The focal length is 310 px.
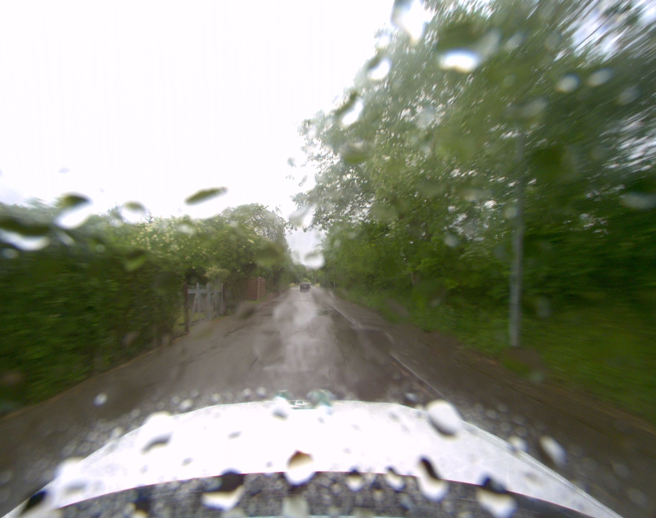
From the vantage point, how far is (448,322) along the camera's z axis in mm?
7779

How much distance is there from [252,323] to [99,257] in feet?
22.7

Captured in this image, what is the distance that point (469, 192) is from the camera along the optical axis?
23.1 feet

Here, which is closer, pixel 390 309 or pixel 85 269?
pixel 85 269

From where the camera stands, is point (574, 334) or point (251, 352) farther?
point (251, 352)

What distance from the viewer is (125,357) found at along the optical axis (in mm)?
5565

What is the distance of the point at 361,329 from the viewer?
9.59 metres

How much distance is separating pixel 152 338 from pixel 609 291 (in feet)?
27.7

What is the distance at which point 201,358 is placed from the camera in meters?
5.87

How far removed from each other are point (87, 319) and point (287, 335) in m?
5.33

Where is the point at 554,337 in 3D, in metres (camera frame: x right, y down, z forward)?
(3.42, 1.20, 5.08)

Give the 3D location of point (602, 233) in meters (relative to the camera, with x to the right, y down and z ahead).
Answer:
(3.68, -0.32, 4.66)

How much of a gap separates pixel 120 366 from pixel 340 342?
15.9ft

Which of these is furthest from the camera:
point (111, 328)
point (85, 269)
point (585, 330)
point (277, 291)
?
point (277, 291)

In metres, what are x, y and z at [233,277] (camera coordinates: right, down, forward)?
(-4.56, 0.87, 14.40)

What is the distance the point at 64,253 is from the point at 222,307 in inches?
383

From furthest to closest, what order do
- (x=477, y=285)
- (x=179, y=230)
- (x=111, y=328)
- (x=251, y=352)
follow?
1. (x=179, y=230)
2. (x=477, y=285)
3. (x=251, y=352)
4. (x=111, y=328)

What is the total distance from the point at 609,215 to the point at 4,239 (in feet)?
22.5

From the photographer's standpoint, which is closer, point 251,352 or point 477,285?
point 251,352

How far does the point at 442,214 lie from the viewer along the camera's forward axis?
748 cm

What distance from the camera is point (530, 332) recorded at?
18.4 feet

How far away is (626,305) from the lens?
15.4ft

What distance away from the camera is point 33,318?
3.47 meters
